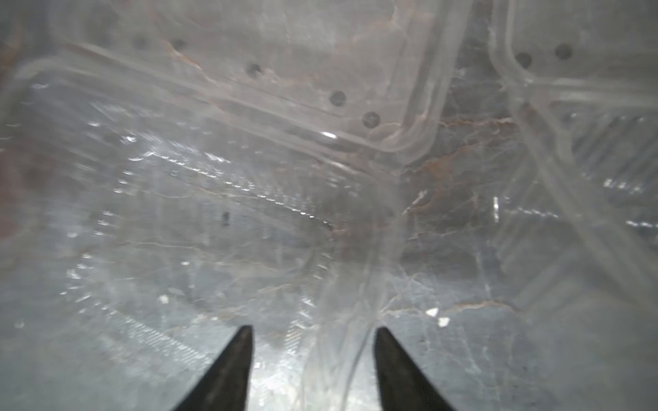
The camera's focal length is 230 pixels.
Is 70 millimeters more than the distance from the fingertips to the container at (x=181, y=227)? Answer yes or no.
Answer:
No.
